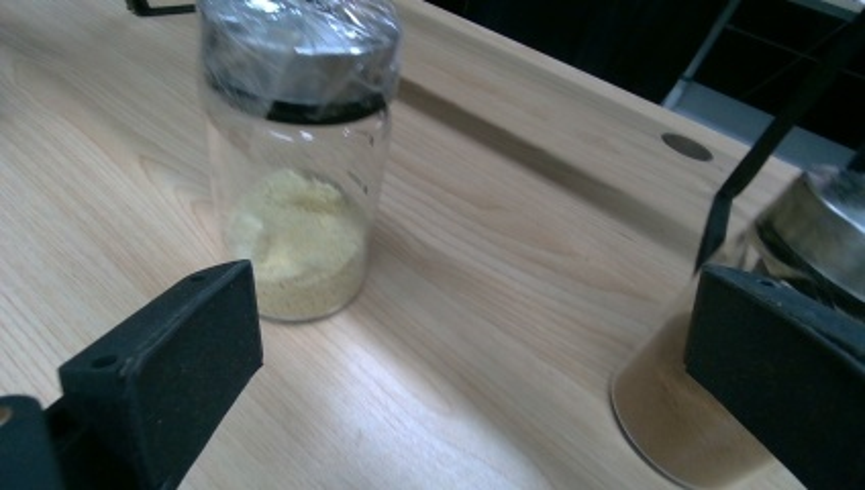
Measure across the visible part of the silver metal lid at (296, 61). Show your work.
True size ≈ 5.1 cm
Edges: (202, 61), (398, 61)
Apparent size = 398 − 202 = 196 px
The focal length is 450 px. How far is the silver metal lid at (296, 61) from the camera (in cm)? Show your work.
Distance from the camera = focal length × true size / apparent size = 450 × 5.1 / 196 = 11.7 cm
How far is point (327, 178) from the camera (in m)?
0.136
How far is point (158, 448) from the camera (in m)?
0.058
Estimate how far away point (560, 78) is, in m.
0.477
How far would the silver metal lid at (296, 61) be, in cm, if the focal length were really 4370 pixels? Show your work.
Distance from the camera = focal length × true size / apparent size = 4370 × 5.1 / 196 = 113.7 cm
